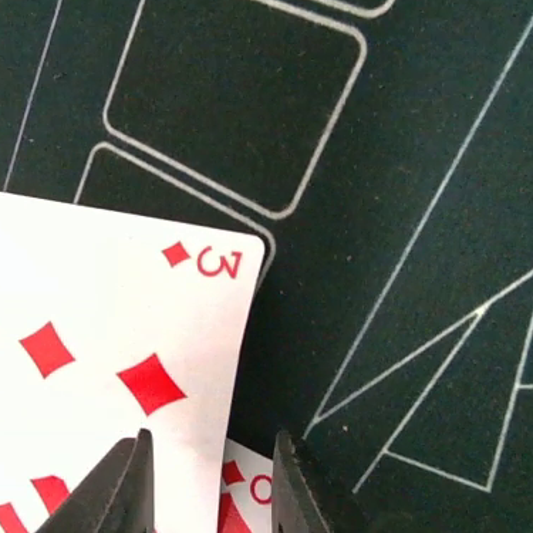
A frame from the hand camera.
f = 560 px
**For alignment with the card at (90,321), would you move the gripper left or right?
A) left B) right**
A) left

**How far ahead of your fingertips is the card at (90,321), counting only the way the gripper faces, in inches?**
1.0 in

